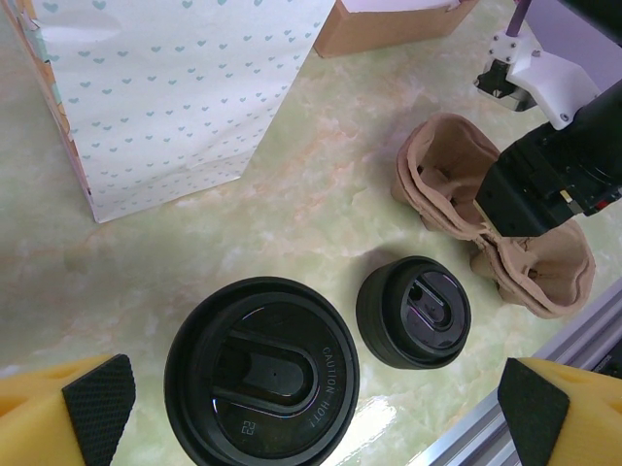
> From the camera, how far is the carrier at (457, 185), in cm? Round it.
38 cm
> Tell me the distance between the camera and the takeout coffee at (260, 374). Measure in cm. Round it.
16 cm
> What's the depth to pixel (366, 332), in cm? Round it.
30 cm
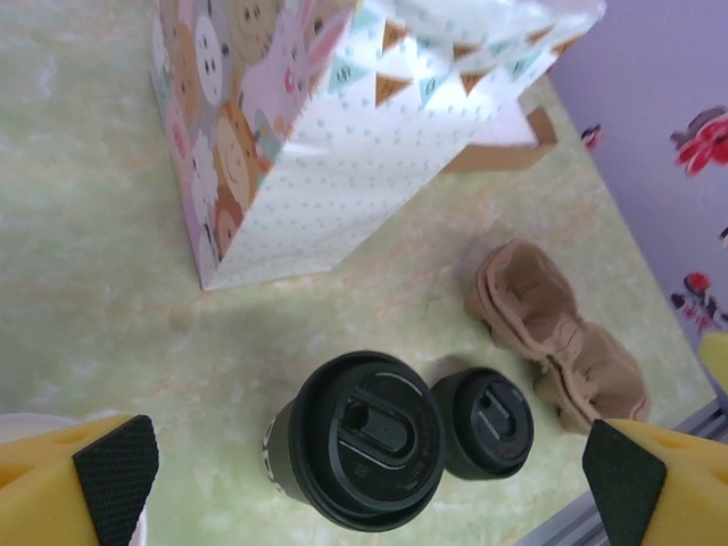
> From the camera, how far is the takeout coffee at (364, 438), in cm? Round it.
21 cm
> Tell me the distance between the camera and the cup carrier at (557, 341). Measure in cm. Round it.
41 cm
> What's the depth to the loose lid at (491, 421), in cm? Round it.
36 cm
